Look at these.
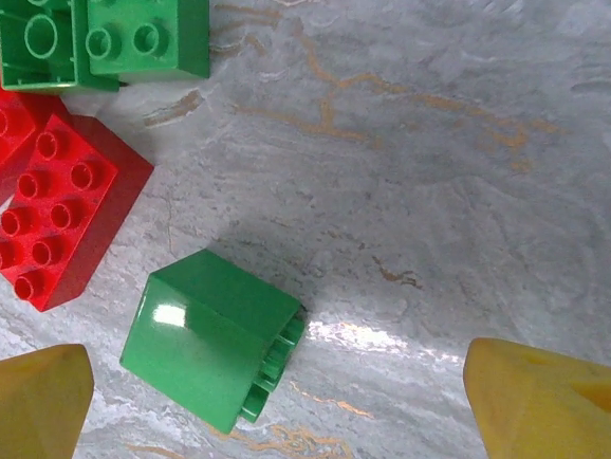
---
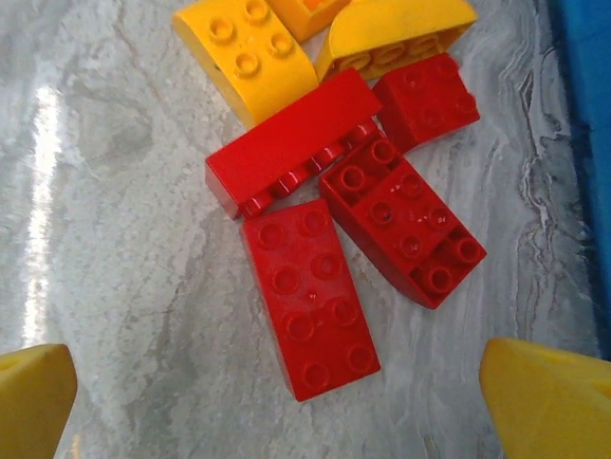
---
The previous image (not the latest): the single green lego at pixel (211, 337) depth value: 10.9 centimetres.
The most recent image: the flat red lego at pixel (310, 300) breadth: 3.2 centimetres.
